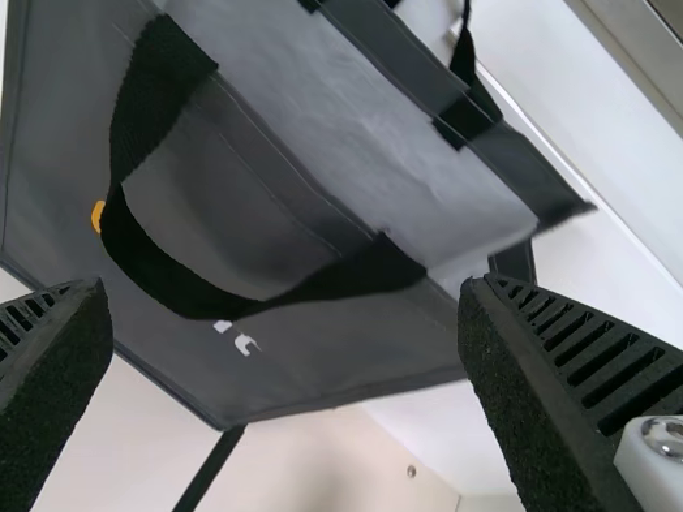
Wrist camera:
Please tell me the depth of point (x=102, y=360) as seen from the camera. Use m.

0.109 m

Which one is less deep in the scene, point (x=269, y=395) or point (x=222, y=473)?

Point (x=269, y=395)

Which sits closer to the camera, point (x=639, y=305) or point (x=679, y=142), in this frame?

Point (x=639, y=305)

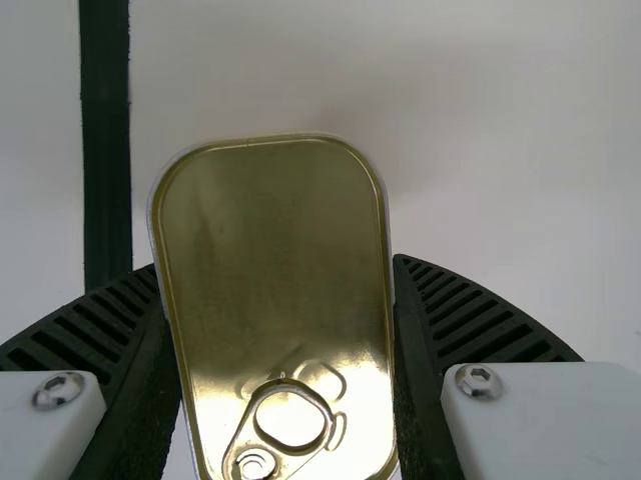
Please tell me the depth of point (x=381, y=173) as seen from the camera. Use m.

0.176 m

Which one is less deep in the scene, point (x=52, y=380) or point (x=256, y=154)?

Point (x=52, y=380)

Which sits closer to the camera, point (x=273, y=46) or point (x=261, y=278), in this frame?

Point (x=261, y=278)

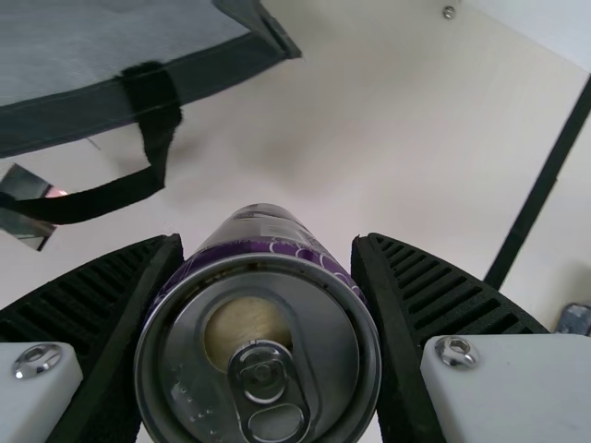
Please tell me the depth of point (x=352, y=342) as seen from the camera. Use m.

0.083 m

Which one is less deep in the scene, point (x=382, y=34) or point (x=346, y=339)?

Point (x=346, y=339)

